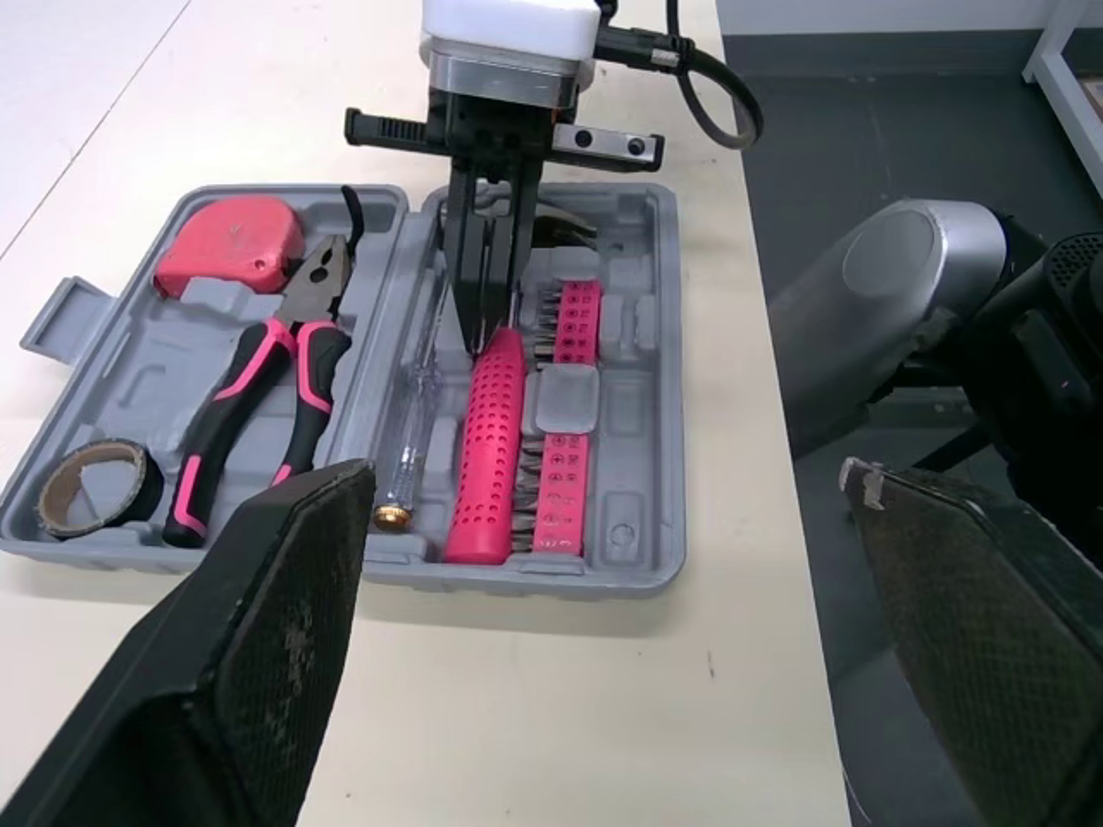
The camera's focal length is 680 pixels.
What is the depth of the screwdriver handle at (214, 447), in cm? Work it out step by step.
Real span: about 9.8 cm
Edge pixels: (168, 544), (277, 320)
Span in the image = sqrt((277 - 168)^2 + (544 - 320)^2) = 249 px
Depth = focal length * real span / span in the image = 680 * 9.8 / 249 = 26.8 cm
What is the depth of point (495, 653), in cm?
21.9
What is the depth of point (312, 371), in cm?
26.9
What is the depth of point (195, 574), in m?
0.066
